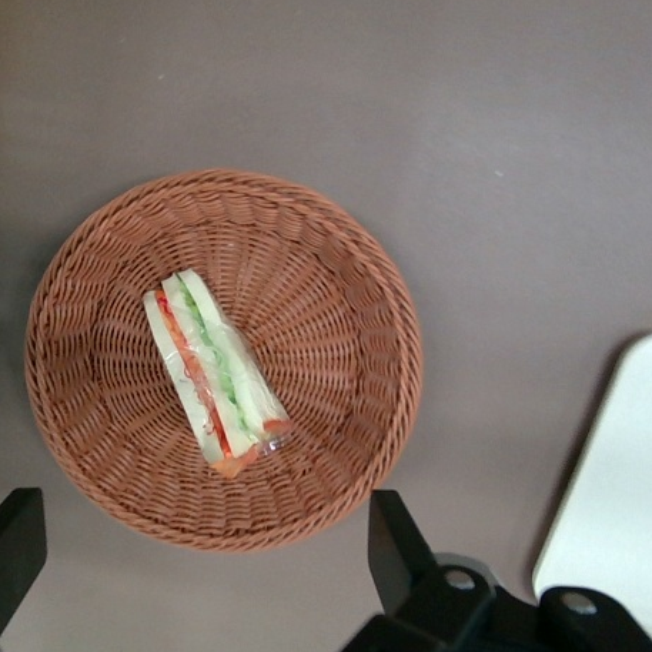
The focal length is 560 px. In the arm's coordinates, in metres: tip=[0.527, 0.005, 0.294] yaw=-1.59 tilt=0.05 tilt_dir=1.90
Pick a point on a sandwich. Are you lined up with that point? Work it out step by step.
Sandwich: pixel (211, 378)
Where the gripper would land: (252, 322)
Error right in the picture ≈ -0.023 m
Error up in the picture ≈ -0.022 m
Picture right, in the arm's axes = (cos(yaw), sin(yaw)) = (cos(-1.59), sin(-1.59)) = (-0.019, -1.000)
Picture up, in the arm's axes = (-sin(yaw), cos(yaw)) = (1.000, -0.019)
Move = error right × picture right + error up × picture up = -0.023 × (-0.019, -1.000) + (-0.022) × (1.000, -0.019) = (-0.022, 0.023) m
Target = tip + move = (0.527, 0.005) + (-0.022, 0.023) = (0.505, 0.028) m
Length of the move = √((-0.022)² + 0.023²) = 0.032 m
Lined up (within 0.02 m)? 0.032 ≥ 0.02, so no
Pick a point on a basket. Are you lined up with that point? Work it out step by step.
Basket: pixel (361, 327)
Where the gripper would land: (252, 322)
Error right in the picture ≈ 0.085 m
Error up in the picture ≈ -0.004 m
Picture right, in the arm's axes = (cos(yaw), sin(yaw)) = (cos(-1.59), sin(-1.59)) = (-0.019, -1.000)
Picture up, in the arm's axes = (-sin(yaw), cos(yaw)) = (1.000, -0.019)
Move = error right × picture right + error up × picture up = 0.085 × (-0.019, -1.000) + (-0.004) × (1.000, -0.019) = (-0.006, -0.085) m
Target = tip + move = (0.527, 0.005) + (-0.006, -0.085) = (0.521, -0.080) m
Length of the move = √((-0.006)² + (-0.085)²) = 0.085 m
Lined up (within 0.02 m)? 0.085 ≥ 0.02, so no
